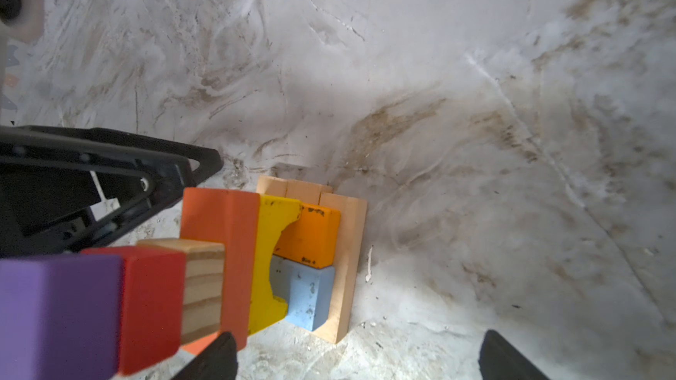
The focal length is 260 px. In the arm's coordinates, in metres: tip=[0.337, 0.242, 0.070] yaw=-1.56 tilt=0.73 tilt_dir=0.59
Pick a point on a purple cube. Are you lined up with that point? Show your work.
Purple cube: at (56, 294)
Spot straight below the gripper: (399, 308)
Error right in the picture ≈ -0.044 m
Error up in the picture ≈ 0.025 m
Picture right, in the arm's axes = (cos(yaw), sin(yaw)) = (cos(-1.56), sin(-1.56)) = (0.011, -1.000)
Picture up, in the arm's axes = (-sin(yaw), cos(yaw)) = (1.000, 0.011)
Move = error right · picture right + error up · picture up = -0.044 · (0.011, -1.000) + 0.025 · (1.000, 0.011) = (0.025, 0.044) m
Target = tip + move = (0.337, 0.242) + (0.025, 0.044) = (0.362, 0.286) m
Length of the move = √(0.025² + 0.044²) = 0.051 m
Lined up (within 0.02 m)? 0.051 ≥ 0.02, so no
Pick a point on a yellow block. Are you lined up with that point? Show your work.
Yellow block: at (278, 209)
Spot straight below the gripper: (399, 308)
Error right in the picture ≈ -0.039 m
Error up in the picture ≈ 0.048 m
Picture right, in the arm's axes = (cos(yaw), sin(yaw)) = (cos(-1.56), sin(-1.56)) = (0.011, -1.000)
Picture up, in the arm's axes = (-sin(yaw), cos(yaw)) = (1.000, 0.011)
Move = error right · picture right + error up · picture up = -0.039 · (0.011, -1.000) + 0.048 · (1.000, 0.011) = (0.048, 0.040) m
Target = tip + move = (0.337, 0.242) + (0.048, 0.040) = (0.385, 0.282) m
Length of the move = √(0.048² + 0.040²) = 0.062 m
Lined up (within 0.02 m)? 0.062 ≥ 0.02, so no
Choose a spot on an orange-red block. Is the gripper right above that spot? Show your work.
Orange-red block: at (218, 212)
Spot straight below the gripper: (399, 308)
Error right in the picture ≈ -0.045 m
Error up in the picture ≈ 0.045 m
Picture right, in the arm's axes = (cos(yaw), sin(yaw)) = (cos(-1.56), sin(-1.56)) = (0.011, -1.000)
Picture up, in the arm's axes = (-sin(yaw), cos(yaw)) = (1.000, 0.011)
Move = error right · picture right + error up · picture up = -0.045 · (0.011, -1.000) + 0.045 · (1.000, 0.011) = (0.045, 0.045) m
Target = tip + move = (0.337, 0.242) + (0.045, 0.045) = (0.382, 0.287) m
Length of the move = √(0.045² + 0.045²) = 0.064 m
Lined up (within 0.02 m)? 0.064 ≥ 0.02, so no
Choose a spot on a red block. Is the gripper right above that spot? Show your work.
Red block: at (154, 265)
Spot straight below the gripper: (399, 308)
Error right in the picture ≈ -0.042 m
Error up in the picture ≈ 0.029 m
Picture right, in the arm's axes = (cos(yaw), sin(yaw)) = (cos(-1.56), sin(-1.56)) = (0.011, -1.000)
Picture up, in the arm's axes = (-sin(yaw), cos(yaw)) = (1.000, 0.011)
Move = error right · picture right + error up · picture up = -0.042 · (0.011, -1.000) + 0.029 · (1.000, 0.011) = (0.029, 0.042) m
Target = tip + move = (0.337, 0.242) + (0.029, 0.042) = (0.366, 0.284) m
Length of the move = √(0.029² + 0.042²) = 0.051 m
Lined up (within 0.02 m)? 0.051 ≥ 0.02, so no
